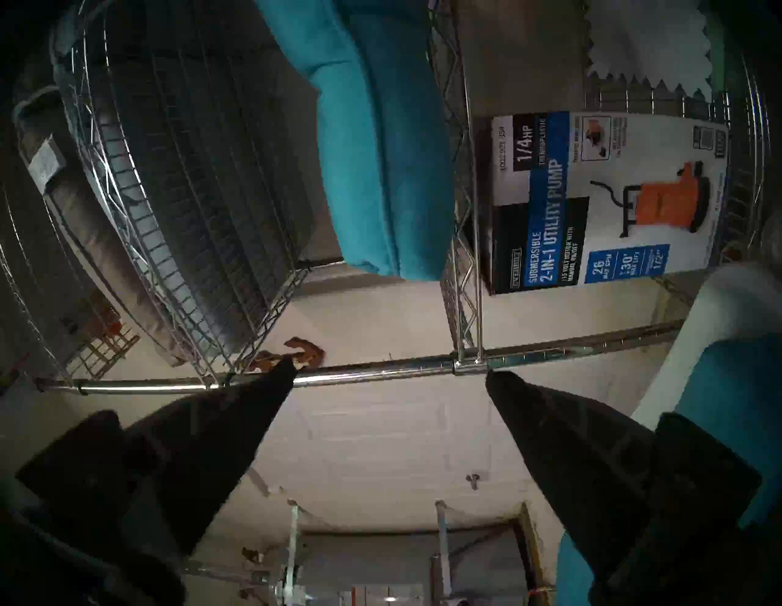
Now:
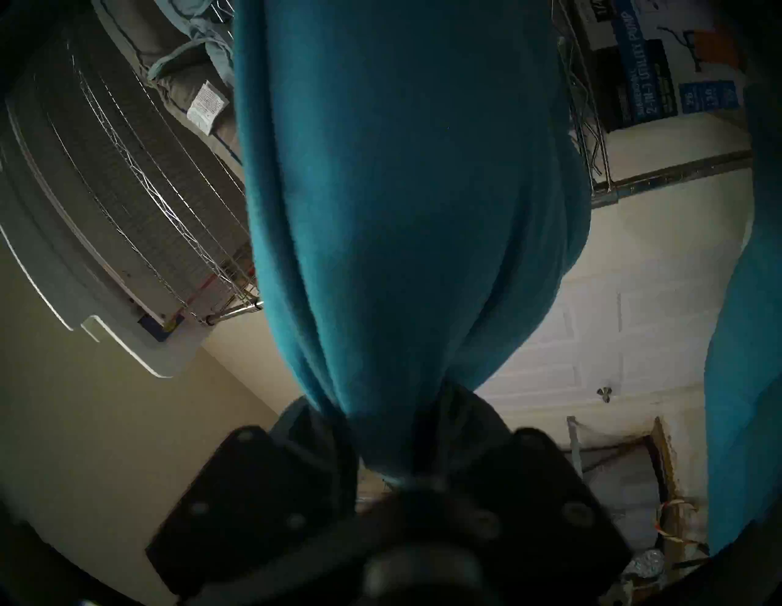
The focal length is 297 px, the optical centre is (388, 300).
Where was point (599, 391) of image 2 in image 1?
[467, 477]
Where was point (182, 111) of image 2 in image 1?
[27, 162]
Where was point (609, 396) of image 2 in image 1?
[477, 482]
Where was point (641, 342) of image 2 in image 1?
[510, 436]
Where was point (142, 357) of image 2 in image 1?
out of view
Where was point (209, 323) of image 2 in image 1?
[39, 388]
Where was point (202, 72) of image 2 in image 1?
[56, 117]
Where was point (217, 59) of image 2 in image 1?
[66, 111]
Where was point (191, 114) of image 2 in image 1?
[32, 168]
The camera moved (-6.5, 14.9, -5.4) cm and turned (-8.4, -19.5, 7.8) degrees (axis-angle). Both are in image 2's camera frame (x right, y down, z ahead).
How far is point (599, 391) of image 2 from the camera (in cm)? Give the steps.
In image 1: (467, 477)
Lens distortion: too large to triangulate
Depth: about 136.5 cm
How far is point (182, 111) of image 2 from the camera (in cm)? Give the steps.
In image 1: (27, 162)
Lens distortion: too large to triangulate
Depth: about 43.9 cm
